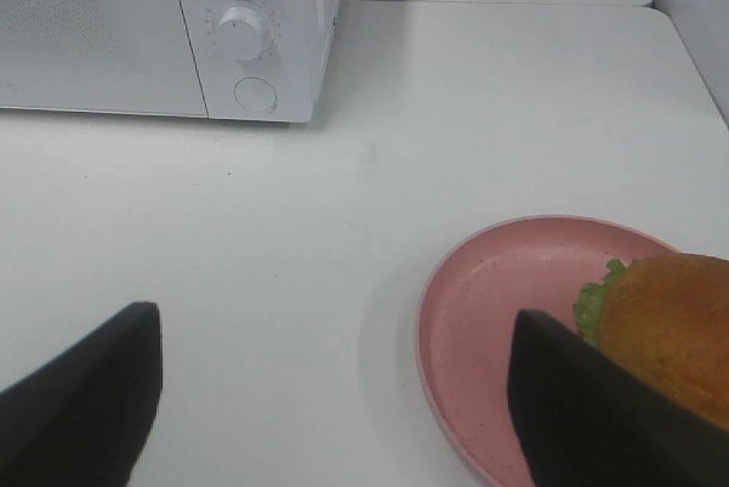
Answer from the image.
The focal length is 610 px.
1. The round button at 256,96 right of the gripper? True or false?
False.
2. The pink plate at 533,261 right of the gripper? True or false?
True.
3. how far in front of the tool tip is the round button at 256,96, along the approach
Approx. 40.8 cm.
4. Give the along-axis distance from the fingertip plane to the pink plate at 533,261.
Approx. 27.6 cm.
